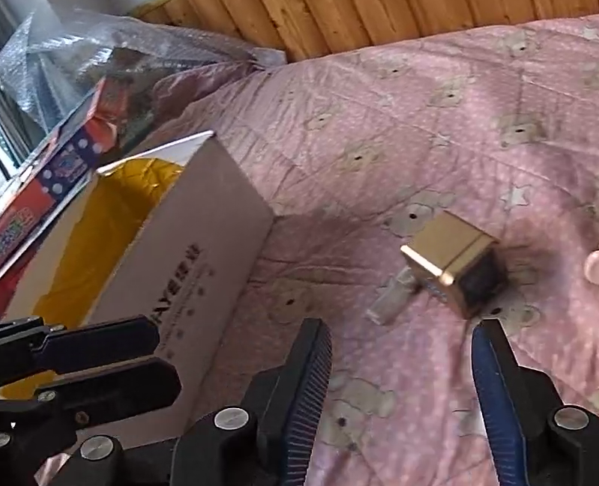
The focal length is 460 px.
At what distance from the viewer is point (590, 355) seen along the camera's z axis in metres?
0.229

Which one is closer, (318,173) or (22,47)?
(318,173)

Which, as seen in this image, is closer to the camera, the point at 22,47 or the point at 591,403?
the point at 591,403

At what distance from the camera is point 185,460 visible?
0.073m

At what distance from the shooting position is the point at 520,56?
472 millimetres

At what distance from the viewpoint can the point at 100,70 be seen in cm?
90.8

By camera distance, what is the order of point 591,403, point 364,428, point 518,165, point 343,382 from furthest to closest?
point 518,165 > point 343,382 > point 364,428 > point 591,403

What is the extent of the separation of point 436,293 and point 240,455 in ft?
0.793

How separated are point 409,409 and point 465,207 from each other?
6.94 inches

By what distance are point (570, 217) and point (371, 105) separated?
0.323 meters

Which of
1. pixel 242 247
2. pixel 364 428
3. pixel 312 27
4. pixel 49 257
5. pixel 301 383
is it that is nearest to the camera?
pixel 301 383

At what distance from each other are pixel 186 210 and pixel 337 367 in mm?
177

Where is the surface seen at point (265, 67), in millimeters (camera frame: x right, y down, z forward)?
(-75, -327, 830)

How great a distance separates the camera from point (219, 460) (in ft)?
0.238

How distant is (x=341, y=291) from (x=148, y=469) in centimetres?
30.3

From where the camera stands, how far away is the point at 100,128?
0.709m

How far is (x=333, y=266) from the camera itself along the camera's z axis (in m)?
0.396

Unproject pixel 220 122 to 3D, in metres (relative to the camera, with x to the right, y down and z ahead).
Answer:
(-0.139, -0.198, 0.753)

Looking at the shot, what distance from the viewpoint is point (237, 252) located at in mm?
432

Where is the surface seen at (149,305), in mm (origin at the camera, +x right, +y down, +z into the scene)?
(-117, 48, 343)

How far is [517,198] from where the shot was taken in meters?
0.334

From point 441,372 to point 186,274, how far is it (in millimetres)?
216

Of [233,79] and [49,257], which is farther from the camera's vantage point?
[233,79]
